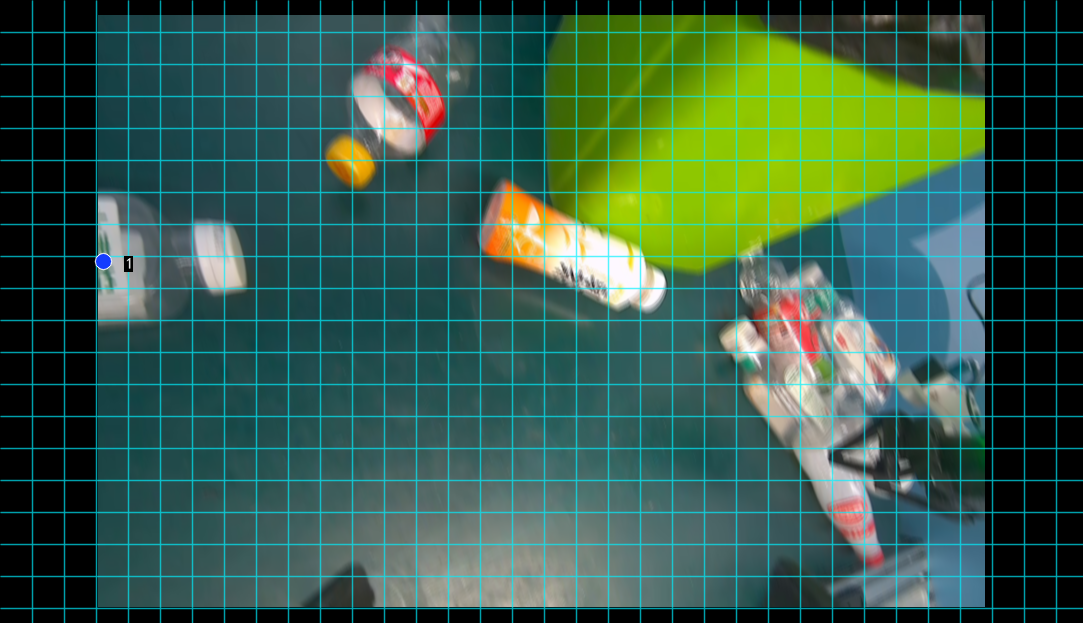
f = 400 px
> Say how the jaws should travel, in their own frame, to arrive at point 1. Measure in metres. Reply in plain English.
0.248 meters to the left, 0.031 meters up and 0.151 meters forward from the fingertips.
